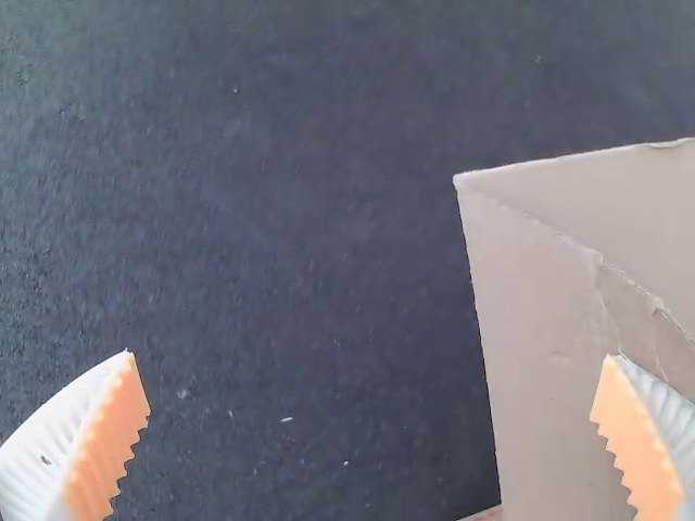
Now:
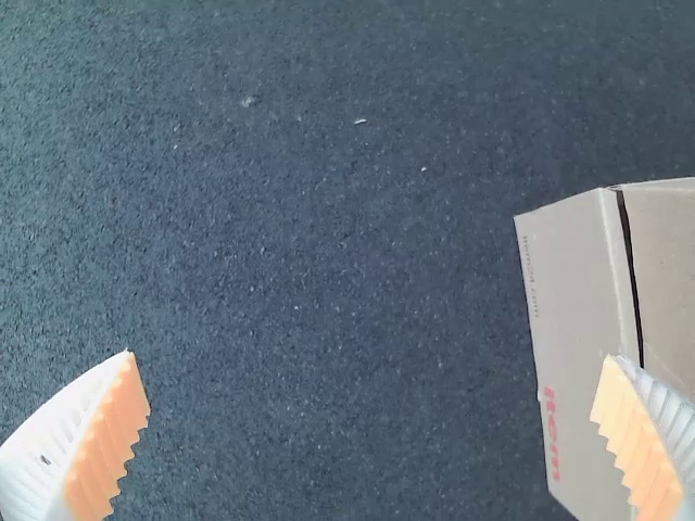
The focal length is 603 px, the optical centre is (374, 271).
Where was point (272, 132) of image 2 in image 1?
[206, 426]
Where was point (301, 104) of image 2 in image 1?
[232, 400]
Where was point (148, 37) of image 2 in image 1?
[88, 312]
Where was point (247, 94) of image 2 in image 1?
[182, 387]
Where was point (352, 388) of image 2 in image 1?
out of view
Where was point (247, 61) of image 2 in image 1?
[180, 352]
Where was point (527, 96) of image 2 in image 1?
[446, 386]
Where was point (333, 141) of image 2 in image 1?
[262, 437]
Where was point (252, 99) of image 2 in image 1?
[187, 391]
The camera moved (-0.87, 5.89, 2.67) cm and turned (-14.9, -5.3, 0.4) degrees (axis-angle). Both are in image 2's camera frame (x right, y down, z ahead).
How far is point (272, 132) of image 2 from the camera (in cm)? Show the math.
Same point in image 1: (206, 426)
Lens distortion: too large to triangulate
Estimated depth ≈ 23.9 cm
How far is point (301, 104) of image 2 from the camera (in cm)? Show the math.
Same point in image 1: (232, 400)
Lens distortion: too large to triangulate
Estimated depth ≈ 24.0 cm
